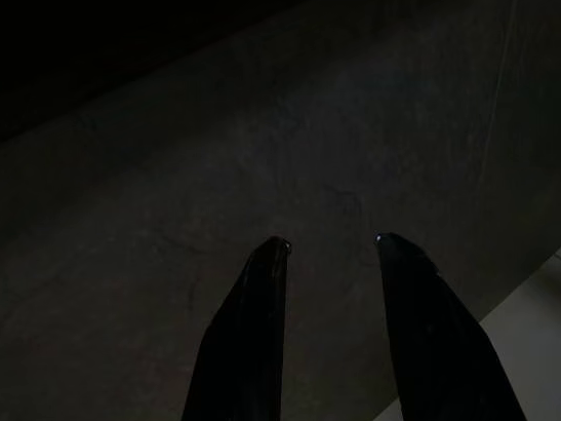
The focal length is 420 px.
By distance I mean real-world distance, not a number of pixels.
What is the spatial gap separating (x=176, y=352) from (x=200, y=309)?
0.137ft

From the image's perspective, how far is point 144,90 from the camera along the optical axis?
0.193 metres

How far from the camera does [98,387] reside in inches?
11.51

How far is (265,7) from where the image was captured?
0.633 feet

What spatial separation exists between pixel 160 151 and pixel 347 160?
5.52 inches

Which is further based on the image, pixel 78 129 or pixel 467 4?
pixel 467 4

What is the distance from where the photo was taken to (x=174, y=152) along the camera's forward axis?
0.726 feet

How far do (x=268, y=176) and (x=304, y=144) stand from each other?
31mm

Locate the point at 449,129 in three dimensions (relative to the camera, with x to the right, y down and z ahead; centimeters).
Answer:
(14.9, -7.1, 35.9)

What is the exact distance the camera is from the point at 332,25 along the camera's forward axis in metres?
0.229

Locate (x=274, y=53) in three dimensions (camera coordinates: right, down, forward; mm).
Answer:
(-3, -83, 219)

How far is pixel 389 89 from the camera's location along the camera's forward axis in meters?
0.286

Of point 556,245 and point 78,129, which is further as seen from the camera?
point 556,245

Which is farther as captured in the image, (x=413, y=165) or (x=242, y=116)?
(x=413, y=165)

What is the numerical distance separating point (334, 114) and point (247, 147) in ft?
0.213

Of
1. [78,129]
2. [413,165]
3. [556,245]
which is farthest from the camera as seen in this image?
[556,245]

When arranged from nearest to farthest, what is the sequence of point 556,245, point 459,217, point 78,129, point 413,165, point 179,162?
point 78,129, point 179,162, point 413,165, point 459,217, point 556,245

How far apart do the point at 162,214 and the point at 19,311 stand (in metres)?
0.087

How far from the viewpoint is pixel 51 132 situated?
18.2 cm

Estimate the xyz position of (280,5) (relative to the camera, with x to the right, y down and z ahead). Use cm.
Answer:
(0.0, -10.0, 19.9)

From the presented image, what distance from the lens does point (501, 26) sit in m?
0.318

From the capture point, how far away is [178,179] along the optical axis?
23.3cm

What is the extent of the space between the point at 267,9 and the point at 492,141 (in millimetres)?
319
